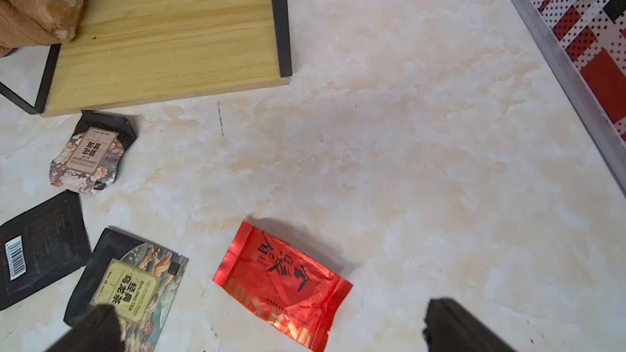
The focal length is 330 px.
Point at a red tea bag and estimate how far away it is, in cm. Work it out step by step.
Pixel: (292, 293)
Edge pixels: (227, 253), (333, 318)
Size in the image = √((333 - 227)² + (318 - 253)²) = 124 px
Physical size ≈ 10.1 cm
Depth = focal length × physical size / size in the image = 330 × 10.1 / 124 = 26.9 cm
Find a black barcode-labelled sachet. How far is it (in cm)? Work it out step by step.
Pixel: (13, 246)
Edge pixels: (13, 239), (18, 276)
Size in the image = √((18 - 13)² + (276 - 239)²) = 37 px
Physical size ≈ 3.5 cm
Depth = focal length × physical size / size in the image = 330 × 3.5 / 37 = 31.2 cm
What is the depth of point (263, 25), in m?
0.40
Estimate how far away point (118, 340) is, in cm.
9.8
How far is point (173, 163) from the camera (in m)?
0.35
